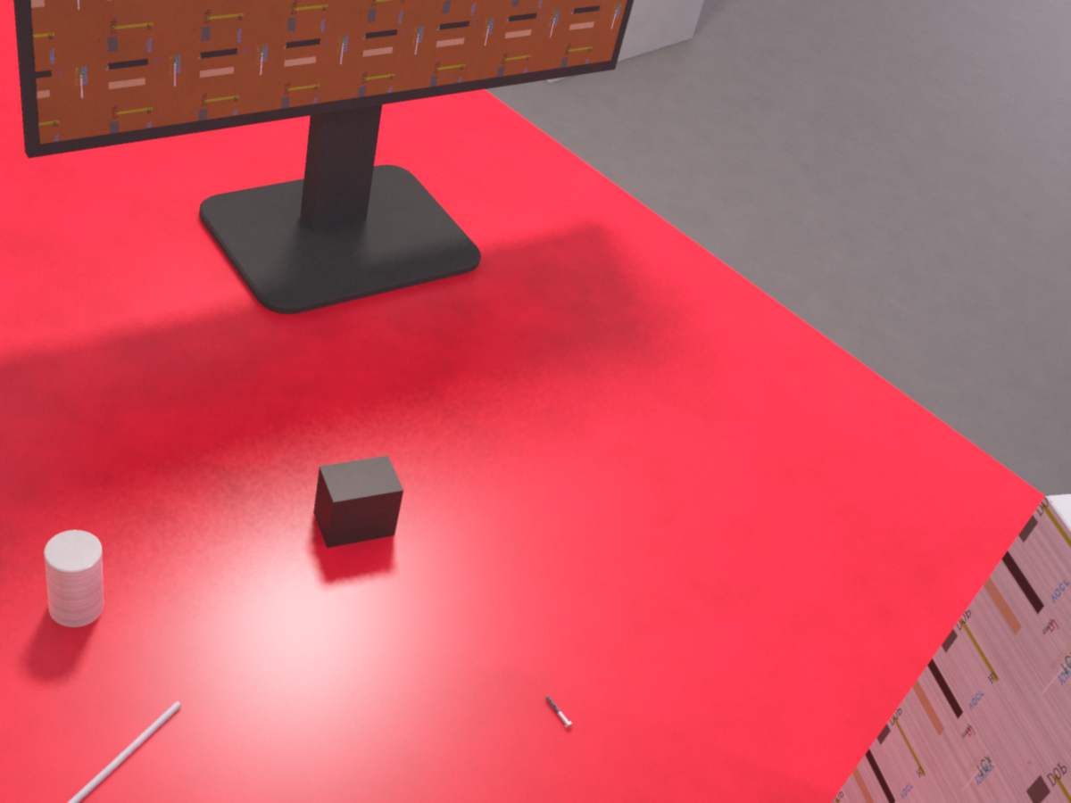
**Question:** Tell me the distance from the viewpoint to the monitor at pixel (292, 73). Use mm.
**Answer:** 1020

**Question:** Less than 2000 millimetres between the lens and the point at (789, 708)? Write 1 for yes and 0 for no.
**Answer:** 1

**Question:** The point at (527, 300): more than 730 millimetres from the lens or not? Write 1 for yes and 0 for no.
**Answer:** 1

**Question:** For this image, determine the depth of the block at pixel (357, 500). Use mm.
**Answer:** 889

